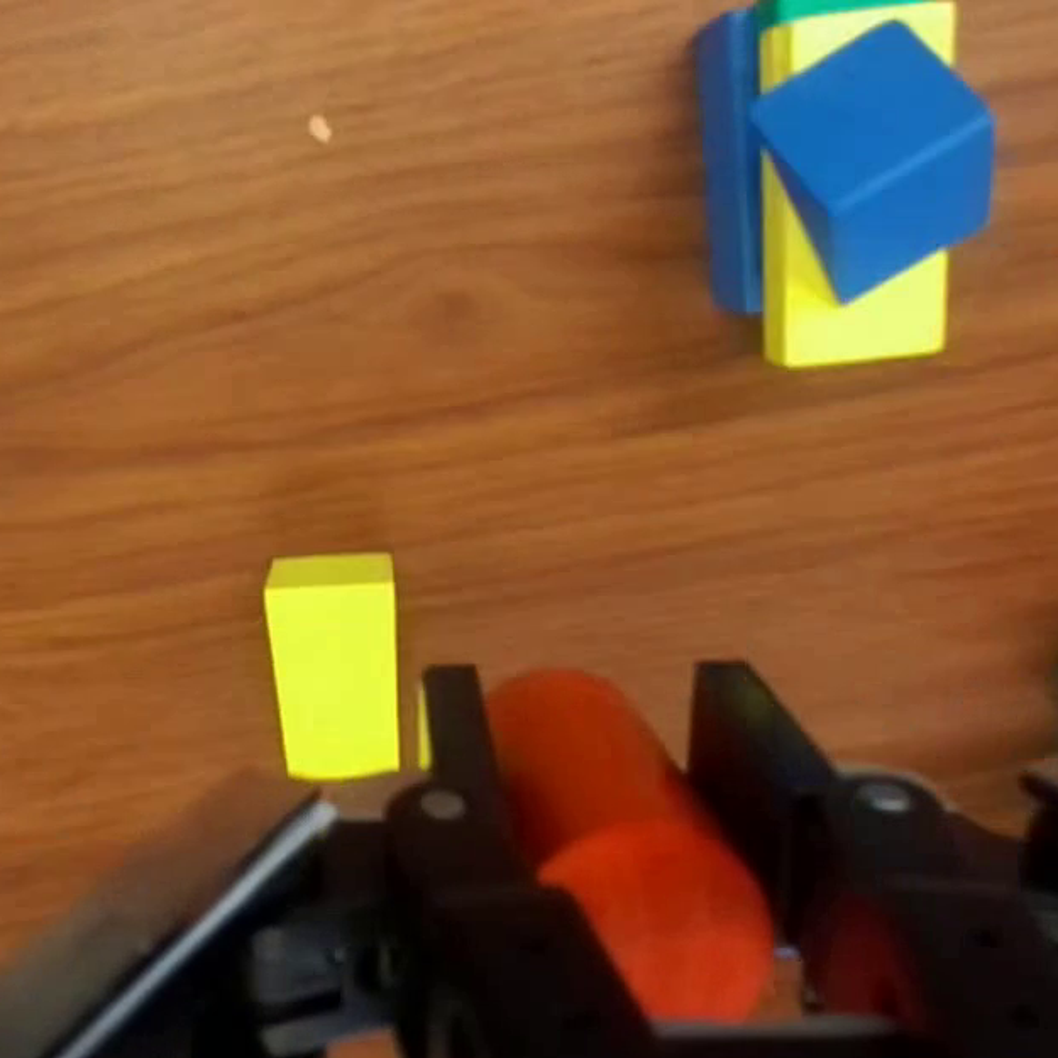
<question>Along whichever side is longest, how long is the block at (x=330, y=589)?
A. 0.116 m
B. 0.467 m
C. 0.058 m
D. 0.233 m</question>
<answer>C</answer>
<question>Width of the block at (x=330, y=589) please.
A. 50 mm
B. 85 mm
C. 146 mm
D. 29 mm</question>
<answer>D</answer>
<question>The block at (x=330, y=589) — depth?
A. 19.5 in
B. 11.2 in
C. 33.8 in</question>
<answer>B</answer>
